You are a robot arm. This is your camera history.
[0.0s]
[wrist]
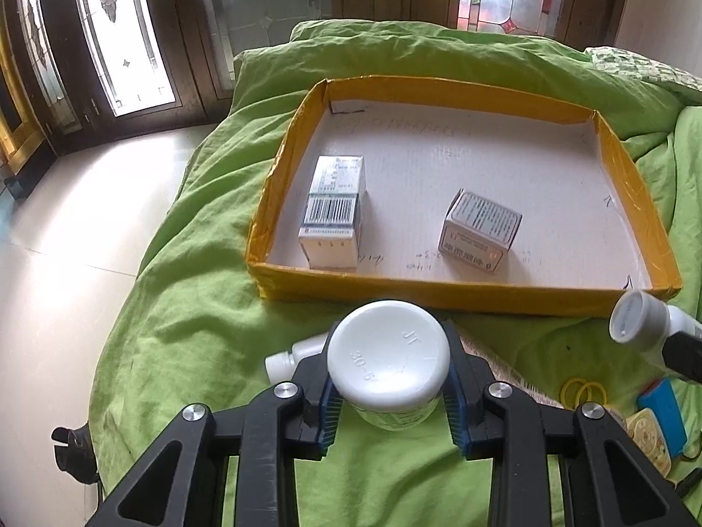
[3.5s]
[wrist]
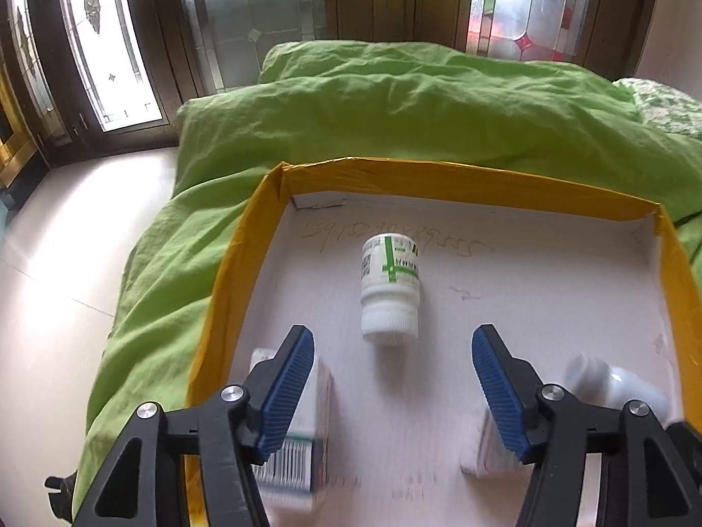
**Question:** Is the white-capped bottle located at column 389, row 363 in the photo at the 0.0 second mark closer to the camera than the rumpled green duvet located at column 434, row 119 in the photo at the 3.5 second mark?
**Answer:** yep

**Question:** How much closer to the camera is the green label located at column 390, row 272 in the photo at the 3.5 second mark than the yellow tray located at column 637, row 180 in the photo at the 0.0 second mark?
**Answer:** 0.059 m

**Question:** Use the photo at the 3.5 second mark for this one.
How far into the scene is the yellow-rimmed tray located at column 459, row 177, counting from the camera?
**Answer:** 0.205 m

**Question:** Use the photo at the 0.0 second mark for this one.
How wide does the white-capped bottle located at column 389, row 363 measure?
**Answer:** 0.033 m

